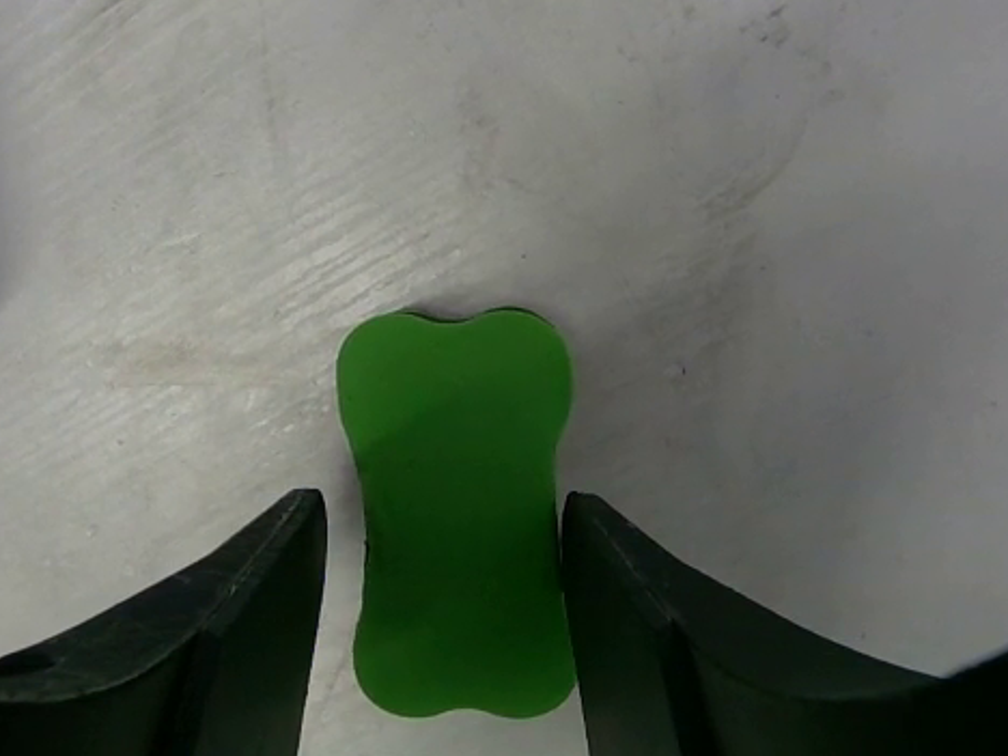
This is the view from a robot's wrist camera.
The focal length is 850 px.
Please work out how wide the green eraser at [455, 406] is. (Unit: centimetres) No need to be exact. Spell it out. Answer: three centimetres
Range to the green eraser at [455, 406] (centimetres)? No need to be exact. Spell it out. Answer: fourteen centimetres
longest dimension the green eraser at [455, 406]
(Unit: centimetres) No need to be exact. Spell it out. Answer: seven centimetres
